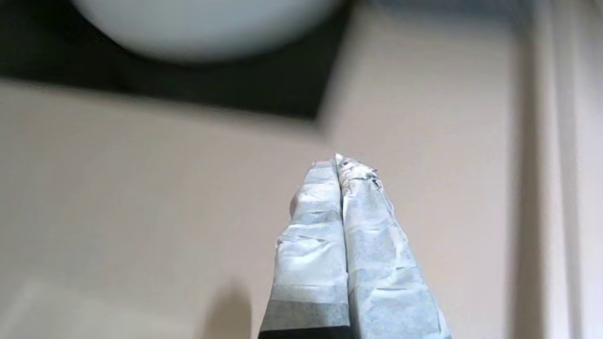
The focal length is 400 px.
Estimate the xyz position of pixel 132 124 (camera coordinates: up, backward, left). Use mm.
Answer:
(44, -393, 166)

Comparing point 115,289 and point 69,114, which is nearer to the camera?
point 115,289

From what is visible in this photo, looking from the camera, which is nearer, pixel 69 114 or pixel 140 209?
pixel 140 209

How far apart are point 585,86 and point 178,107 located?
381mm

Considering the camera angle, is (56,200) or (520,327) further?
(56,200)

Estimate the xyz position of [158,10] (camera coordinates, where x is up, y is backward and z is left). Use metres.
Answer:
(0.152, -0.388, 0.137)

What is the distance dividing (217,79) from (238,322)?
0.246 metres

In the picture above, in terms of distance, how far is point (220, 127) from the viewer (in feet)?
1.237

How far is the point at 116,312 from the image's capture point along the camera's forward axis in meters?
0.287

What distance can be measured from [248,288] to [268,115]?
165 mm

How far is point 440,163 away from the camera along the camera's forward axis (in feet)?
1.079

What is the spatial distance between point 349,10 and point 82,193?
1.090 ft

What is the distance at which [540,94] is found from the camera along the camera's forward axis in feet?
1.160

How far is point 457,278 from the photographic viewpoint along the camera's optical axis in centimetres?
27.3

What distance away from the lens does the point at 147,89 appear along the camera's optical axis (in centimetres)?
41.7

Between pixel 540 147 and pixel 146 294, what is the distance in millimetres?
333

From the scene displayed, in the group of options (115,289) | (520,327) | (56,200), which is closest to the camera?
(520,327)

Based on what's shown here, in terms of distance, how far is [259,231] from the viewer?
12.28 inches

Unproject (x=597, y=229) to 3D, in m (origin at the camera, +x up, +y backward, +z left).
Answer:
(-0.044, -0.283, -0.215)

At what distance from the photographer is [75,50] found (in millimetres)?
461

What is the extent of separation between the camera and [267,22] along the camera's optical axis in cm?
41.4

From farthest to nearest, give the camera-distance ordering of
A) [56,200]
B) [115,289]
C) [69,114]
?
[69,114] > [56,200] > [115,289]

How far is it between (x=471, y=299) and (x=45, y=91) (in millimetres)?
457
